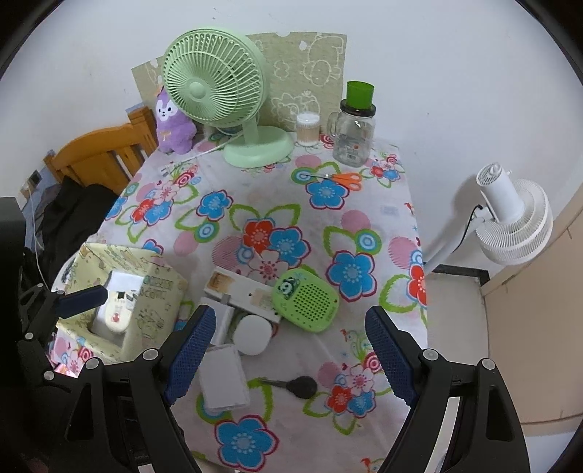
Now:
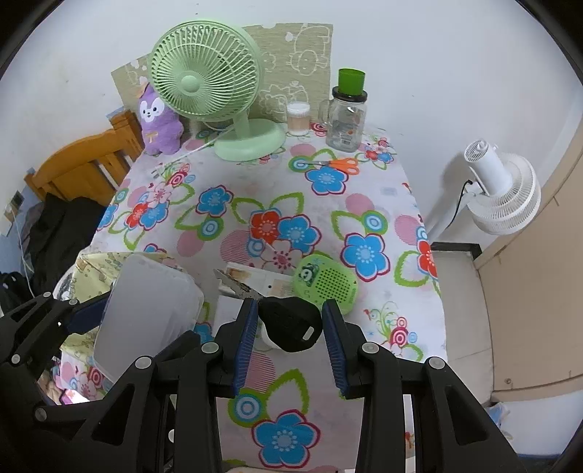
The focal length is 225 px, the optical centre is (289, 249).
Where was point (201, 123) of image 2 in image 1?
[212, 127]
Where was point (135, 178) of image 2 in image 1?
[146, 174]
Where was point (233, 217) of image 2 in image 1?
[229, 222]
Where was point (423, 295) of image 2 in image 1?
[408, 322]
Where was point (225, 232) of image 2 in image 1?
[220, 236]
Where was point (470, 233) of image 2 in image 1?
[478, 259]
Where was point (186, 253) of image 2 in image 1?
[181, 253]
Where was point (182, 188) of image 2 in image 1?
[187, 189]
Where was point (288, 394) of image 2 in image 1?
[252, 400]
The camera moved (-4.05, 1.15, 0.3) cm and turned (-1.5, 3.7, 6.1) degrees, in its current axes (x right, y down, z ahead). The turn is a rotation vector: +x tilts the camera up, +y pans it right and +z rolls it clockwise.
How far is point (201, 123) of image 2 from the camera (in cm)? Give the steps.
Same point in image 1: (212, 127)
Lens distortion: too large to triangulate
Estimated depth ~ 54.4 cm
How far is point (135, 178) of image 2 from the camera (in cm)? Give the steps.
Same point in image 1: (146, 174)
Lens distortion: too large to triangulate
Estimated depth ~ 47.2 cm
